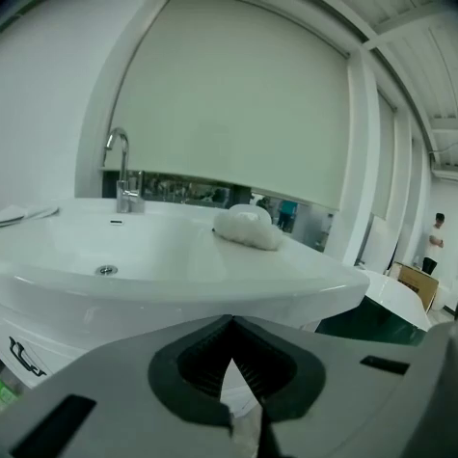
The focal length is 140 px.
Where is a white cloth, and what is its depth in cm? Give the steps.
Location: (248, 227)
Edges: (215, 216), (281, 234)
Span in pixels = √((281 − 215)² + (234 − 216)²) = 68 px
True span ≈ 16.3 cm
Depth = focal length × true span / span in pixels = 140 × 16.3 / 68 = 33.6 cm
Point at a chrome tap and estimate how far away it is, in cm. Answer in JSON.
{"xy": [122, 180], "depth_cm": 38.9}
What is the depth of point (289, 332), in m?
0.08
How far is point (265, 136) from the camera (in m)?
0.67
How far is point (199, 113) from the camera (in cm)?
55.3
